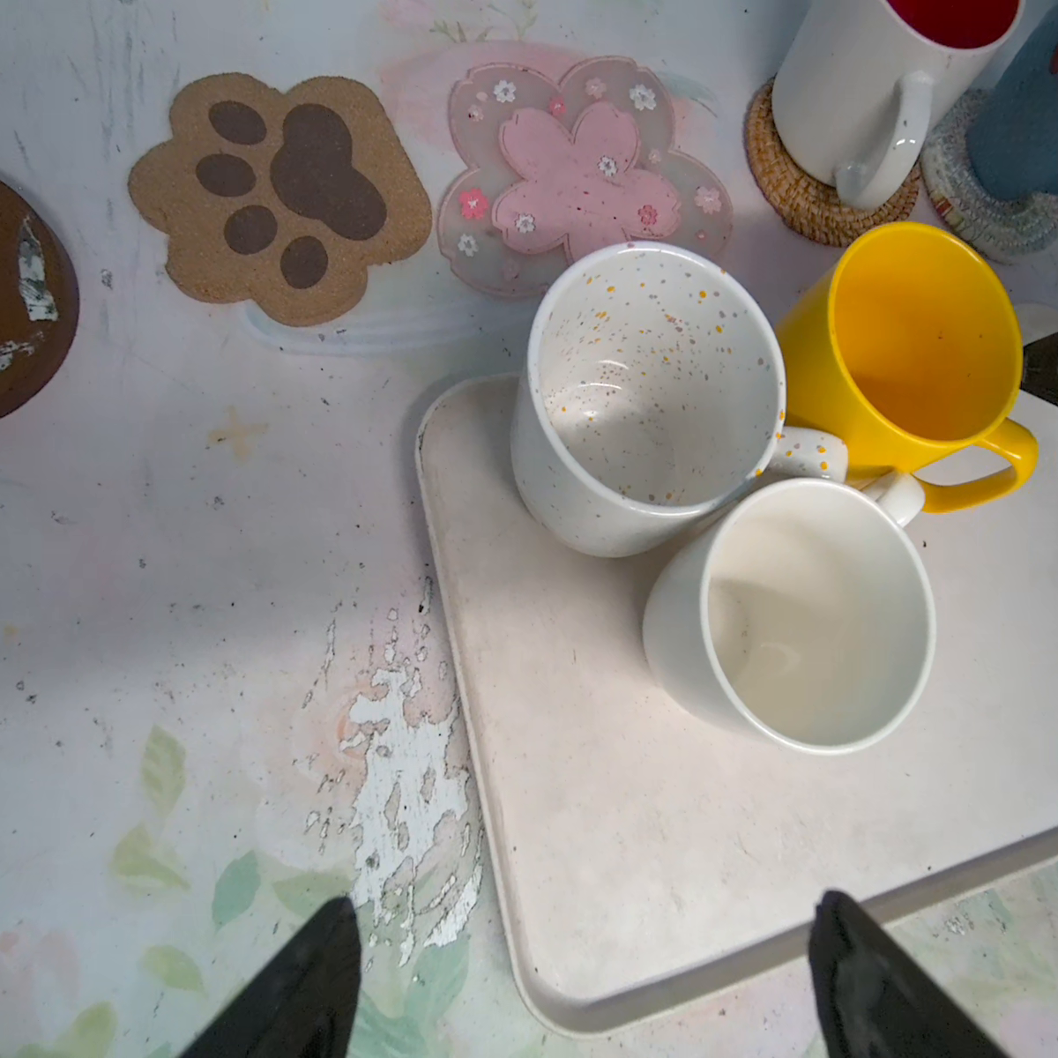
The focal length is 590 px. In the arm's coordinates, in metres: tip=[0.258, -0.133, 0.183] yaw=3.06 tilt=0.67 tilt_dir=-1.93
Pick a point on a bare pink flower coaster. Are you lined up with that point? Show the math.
Bare pink flower coaster: at (578, 178)
Where the gripper would land if lowered straight down: (504, 754)
Offset right in the picture ≈ 0.030 m
Offset up in the picture ≈ 0.267 m
Picture right, in the arm's axes = (cos(yaw), sin(yaw)) = (cos(3.06), sin(3.06)) = (-0.997, 0.082)
Picture up, in the arm's axes = (-sin(yaw), cos(yaw)) = (-0.082, -0.997)
Move = offset right × picture right + offset up × picture up = 0.030 × (-0.997, 0.082) + 0.267 × (-0.082, -0.997) = (-0.052, -0.264) m
New position = tip + move = (0.258, -0.133) + (-0.052, -0.264) = (0.206, -0.397) m
Length of the move = √((-0.052)² + (-0.264)²) = 0.269 m
Lined up (within 0.02 m)? 0.269 ≥ 0.02, so no
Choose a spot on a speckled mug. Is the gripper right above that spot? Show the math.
Speckled mug: at (648, 431)
Where the gripper would land if lowered straight down: (504, 754)
Offset right in the picture ≈ 0.064 m
Offset up in the picture ≈ 0.139 m
Picture right, in the arm's axes = (cos(yaw), sin(yaw)) = (cos(3.06), sin(3.06)) = (-0.997, 0.082)
Picture up, in the arm's axes = (-sin(yaw), cos(yaw)) = (-0.082, -0.997)
Move = offset right × picture right + offset up × picture up = 0.064 × (-0.997, 0.082) + 0.139 × (-0.082, -0.997) = (-0.075, -0.133) m
New position = tip + move = (0.258, -0.133) + (-0.075, -0.133) = (0.183, -0.266) m
Length of the move = √((-0.075)² + (-0.133)²) = 0.153 m
Lined up (within 0.02 m)? 0.153 ≥ 0.02, so no
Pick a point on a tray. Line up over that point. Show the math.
Tray: at (672, 839)
Where the gripper would land if lowered straight down: (504, 754)
Offset right in the picture ≈ 0.075 m
Offset up in the picture ≈ -0.037 m
Picture right, in the arm's axes = (cos(yaw), sin(yaw)) = (cos(3.06), sin(3.06)) = (-0.997, 0.082)
Picture up, in the arm's axes = (-sin(yaw), cos(yaw)) = (-0.082, -0.997)
Move = offset right × picture right + offset up × picture up = 0.075 × (-0.997, 0.082) + (-0.037) × (-0.082, -0.997) = (-0.072, 0.043) m
New position = tip + move = (0.258, -0.133) + (-0.072, 0.043) = (0.186, -0.090) m
Length of the move = √((-0.072)² + 0.043²) = 0.084 m
Lined up to begin with (within 0.02 m)? 0.084 ≥ 0.02, so no
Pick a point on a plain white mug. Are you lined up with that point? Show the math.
Plain white mug: at (883, 60)
Where the gripper would land if lowered straight down: (504, 754)
Offset right in the picture ≈ 0.153 m
Offset up in the picture ≈ 0.282 m
Picture right, in the arm's axes = (cos(yaw), sin(yaw)) = (cos(3.06), sin(3.06)) = (-0.997, 0.082)
Picture up, in the arm's axes = (-sin(yaw), cos(yaw)) = (-0.082, -0.997)
Move = offset right × picture right + offset up × picture up = 0.153 × (-0.997, 0.082) + 0.282 × (-0.082, -0.997) = (-0.176, -0.269) m
New position = tip + move = (0.258, -0.133) + (-0.176, -0.269) = (0.082, -0.402) m
Length of the move = √((-0.176)² + (-0.269)²) = 0.321 m
Lined up (within 0.02 m)? 0.321 ≥ 0.02, so no
